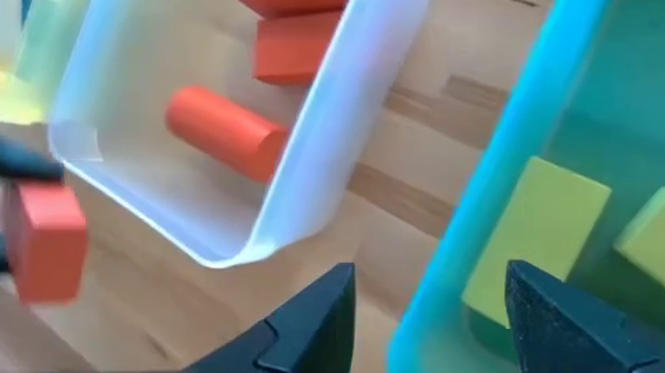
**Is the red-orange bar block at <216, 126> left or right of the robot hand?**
left

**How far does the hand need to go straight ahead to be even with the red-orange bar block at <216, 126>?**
~11.9 cm

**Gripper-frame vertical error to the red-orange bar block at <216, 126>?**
up 1.5 cm

